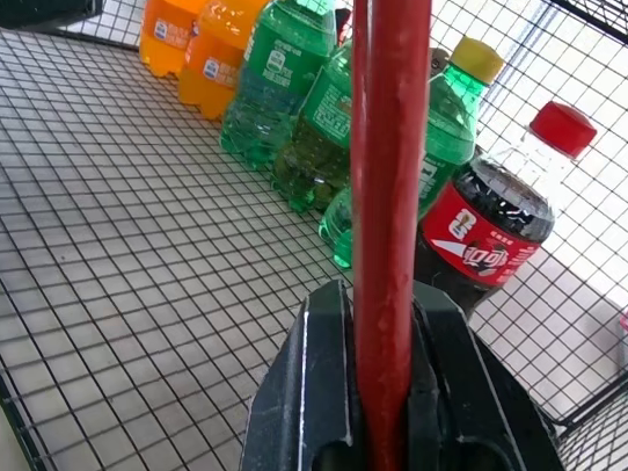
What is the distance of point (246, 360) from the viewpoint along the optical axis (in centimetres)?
22.7

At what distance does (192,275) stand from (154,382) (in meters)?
0.07

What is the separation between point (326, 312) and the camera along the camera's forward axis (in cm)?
7.6

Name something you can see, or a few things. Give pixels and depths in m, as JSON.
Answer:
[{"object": "orange soda bottles", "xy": [185, 33], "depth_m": 0.413}, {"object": "green soda bottles", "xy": [285, 77], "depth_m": 0.335}, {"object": "red bottle opener", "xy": [388, 182], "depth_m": 0.058}]

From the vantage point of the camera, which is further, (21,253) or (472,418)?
(21,253)

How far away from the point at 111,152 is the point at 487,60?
24.1 centimetres

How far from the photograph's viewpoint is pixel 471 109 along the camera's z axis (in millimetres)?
275

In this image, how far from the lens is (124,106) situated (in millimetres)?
363

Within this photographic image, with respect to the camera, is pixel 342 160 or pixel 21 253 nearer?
pixel 21 253

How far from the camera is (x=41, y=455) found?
15.5cm

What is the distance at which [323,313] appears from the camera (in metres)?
0.07

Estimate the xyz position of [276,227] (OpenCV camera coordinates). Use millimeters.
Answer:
(-26, -5, 330)

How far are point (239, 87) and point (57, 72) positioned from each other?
0.14 metres

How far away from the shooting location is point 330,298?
0.08 metres

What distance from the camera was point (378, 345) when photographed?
2.35 inches

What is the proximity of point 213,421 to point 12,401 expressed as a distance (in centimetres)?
7.5

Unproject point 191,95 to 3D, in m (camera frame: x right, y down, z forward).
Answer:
(-0.106, -0.121, 0.403)

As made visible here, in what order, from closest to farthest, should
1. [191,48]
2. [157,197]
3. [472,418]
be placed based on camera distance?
[472,418]
[157,197]
[191,48]
